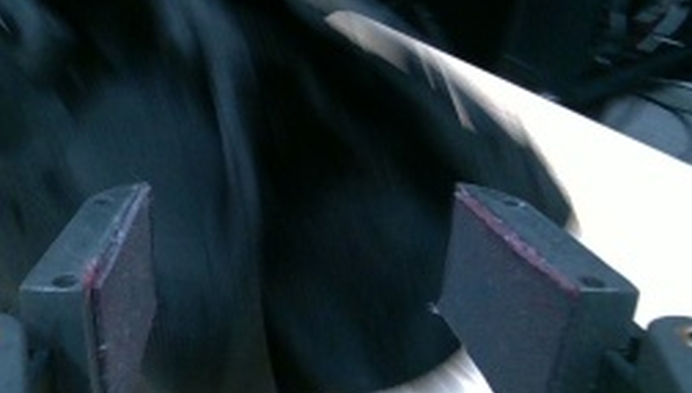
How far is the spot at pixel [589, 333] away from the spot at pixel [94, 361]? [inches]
about 2.4 in
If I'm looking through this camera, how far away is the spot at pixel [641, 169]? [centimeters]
about 49.3 cm
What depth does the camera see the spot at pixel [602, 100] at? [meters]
about 1.702 m
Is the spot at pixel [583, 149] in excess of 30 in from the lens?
no
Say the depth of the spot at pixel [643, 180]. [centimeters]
about 48.3 cm
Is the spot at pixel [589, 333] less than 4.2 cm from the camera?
no
